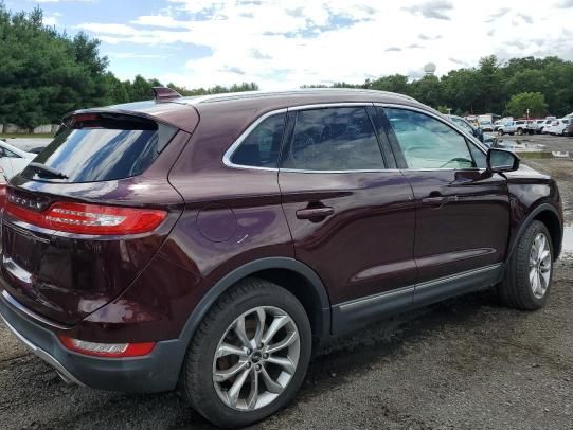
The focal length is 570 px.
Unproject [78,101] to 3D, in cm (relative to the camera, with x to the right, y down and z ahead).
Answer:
(-1727, -947, 4684)

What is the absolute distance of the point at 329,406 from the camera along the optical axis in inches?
129

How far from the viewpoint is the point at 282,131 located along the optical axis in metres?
3.27

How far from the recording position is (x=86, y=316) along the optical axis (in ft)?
8.54

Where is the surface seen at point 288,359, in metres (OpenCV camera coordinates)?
(0.01, 0.80, 3.16)

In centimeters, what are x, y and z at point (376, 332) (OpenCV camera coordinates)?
(70, 92, 446)

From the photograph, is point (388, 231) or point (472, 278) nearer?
point (388, 231)

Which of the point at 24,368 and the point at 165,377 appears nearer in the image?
the point at 165,377

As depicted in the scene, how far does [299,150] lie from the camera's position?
3303 mm

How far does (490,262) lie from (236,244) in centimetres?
248

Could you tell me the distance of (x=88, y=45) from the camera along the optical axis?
53.5 metres

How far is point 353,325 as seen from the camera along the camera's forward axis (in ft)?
11.5

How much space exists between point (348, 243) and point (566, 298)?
2.97 m

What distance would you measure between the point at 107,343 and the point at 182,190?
80cm

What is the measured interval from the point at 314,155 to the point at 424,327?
1971 mm

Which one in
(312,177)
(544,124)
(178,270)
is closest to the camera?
(178,270)

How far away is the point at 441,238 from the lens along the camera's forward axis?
398 cm

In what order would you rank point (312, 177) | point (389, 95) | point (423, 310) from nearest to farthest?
point (312, 177) → point (389, 95) → point (423, 310)

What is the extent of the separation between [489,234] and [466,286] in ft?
1.54

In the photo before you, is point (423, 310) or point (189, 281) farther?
point (423, 310)

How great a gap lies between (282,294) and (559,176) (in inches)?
578

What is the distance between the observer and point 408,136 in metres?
3.96

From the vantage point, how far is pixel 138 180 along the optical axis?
268 centimetres
